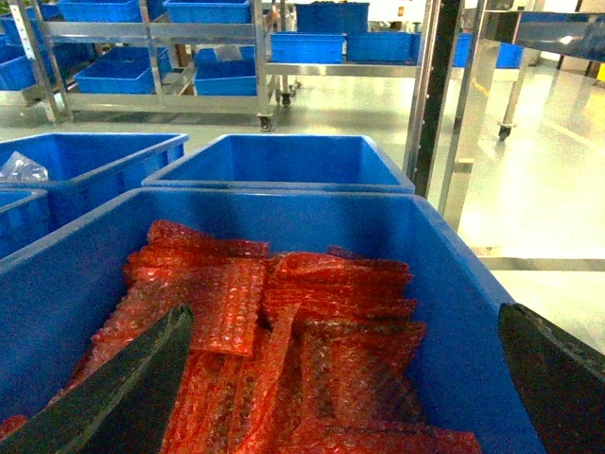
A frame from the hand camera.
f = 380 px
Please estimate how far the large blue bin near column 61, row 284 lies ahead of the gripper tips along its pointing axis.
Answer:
approximately 0.17 meters
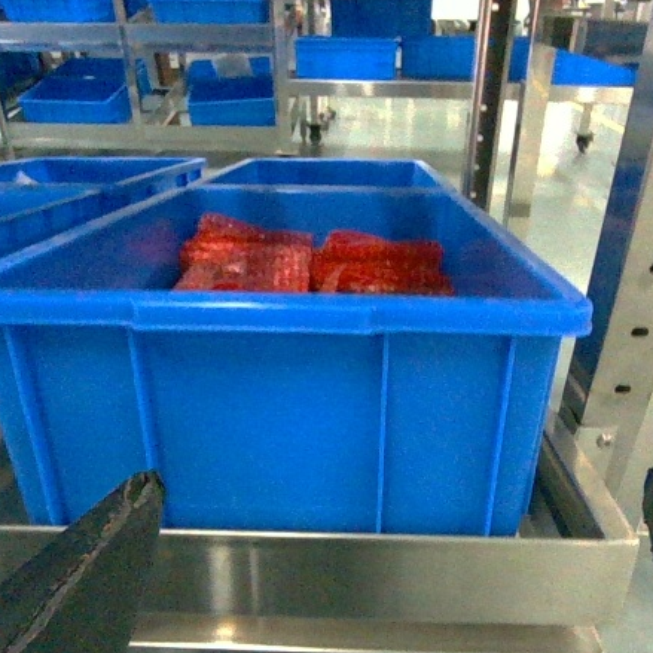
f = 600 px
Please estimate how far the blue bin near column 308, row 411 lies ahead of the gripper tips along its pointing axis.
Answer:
approximately 0.20 meters
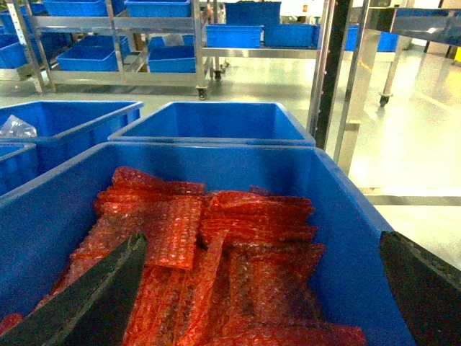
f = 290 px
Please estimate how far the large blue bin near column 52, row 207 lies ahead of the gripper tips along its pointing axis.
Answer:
approximately 0.18 meters
